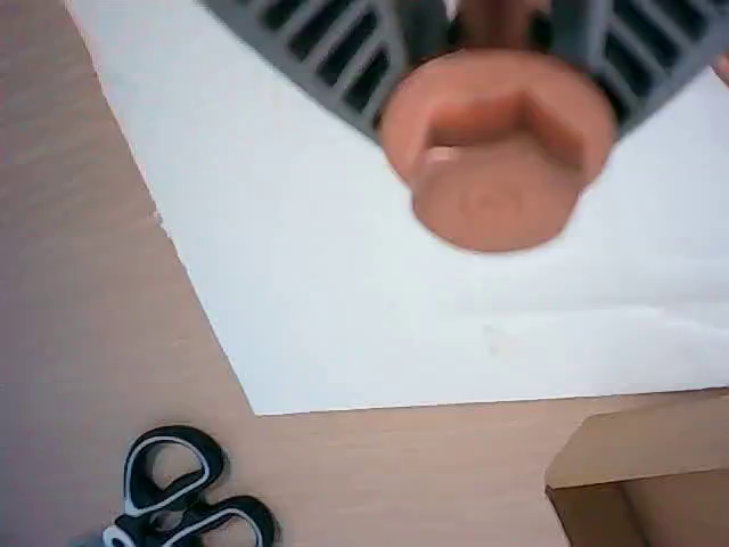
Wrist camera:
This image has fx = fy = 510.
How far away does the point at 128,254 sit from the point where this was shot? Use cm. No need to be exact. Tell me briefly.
Maybe 31 cm.
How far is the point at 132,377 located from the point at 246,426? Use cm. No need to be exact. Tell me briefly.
They're about 7 cm apart.
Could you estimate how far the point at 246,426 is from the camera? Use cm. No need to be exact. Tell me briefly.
31 cm, roughly.
